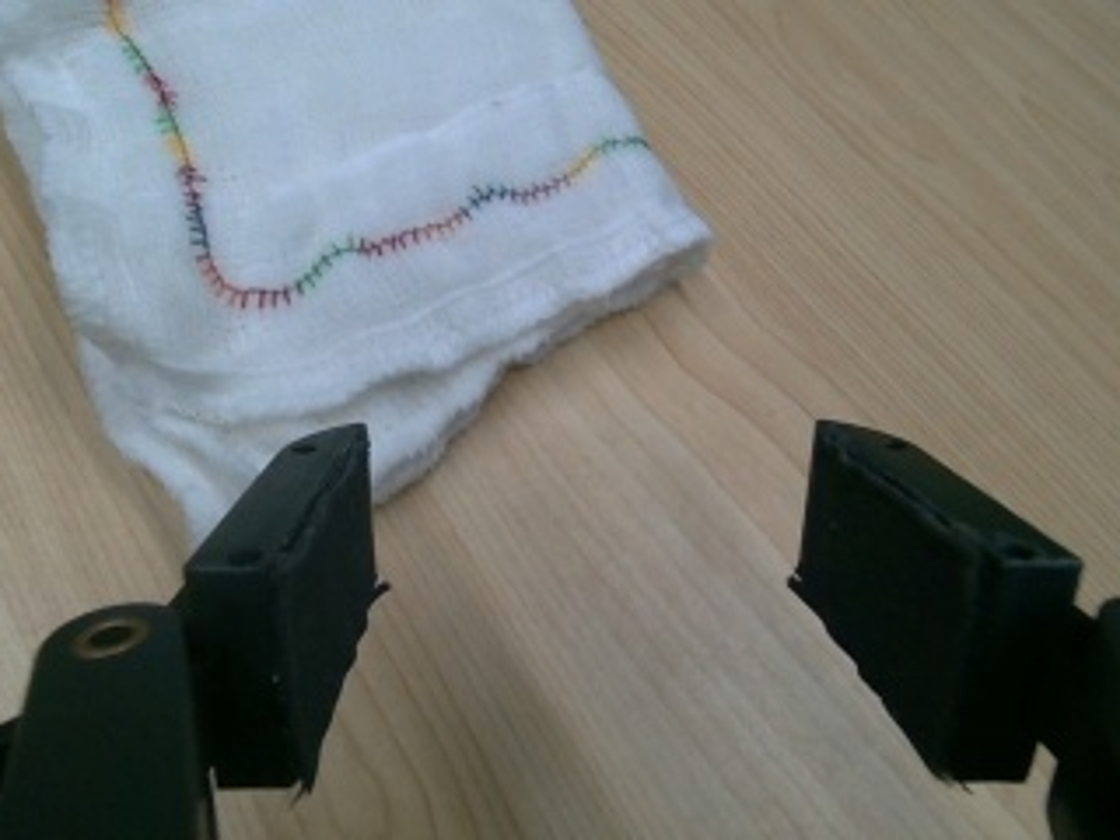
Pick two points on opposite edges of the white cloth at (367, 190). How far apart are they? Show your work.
True size ≈ 12.6 cm
Opposite edges: (61, 291), (623, 106)
Size in pixels = sqrt((623 - 61)^2 + (291 - 106)^2) = 592 px
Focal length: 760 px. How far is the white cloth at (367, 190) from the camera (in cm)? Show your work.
Distance from the camera = focal length * true size / size in pixels = 760 * 12.6 / 592 = 16.2 cm
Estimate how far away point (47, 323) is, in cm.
15.9
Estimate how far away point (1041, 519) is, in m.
0.185
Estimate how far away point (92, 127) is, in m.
0.156
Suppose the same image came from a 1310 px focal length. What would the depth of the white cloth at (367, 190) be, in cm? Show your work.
Distance from the camera = focal length * true size / size in pixels = 1310 * 12.6 / 592 = 27.9 cm
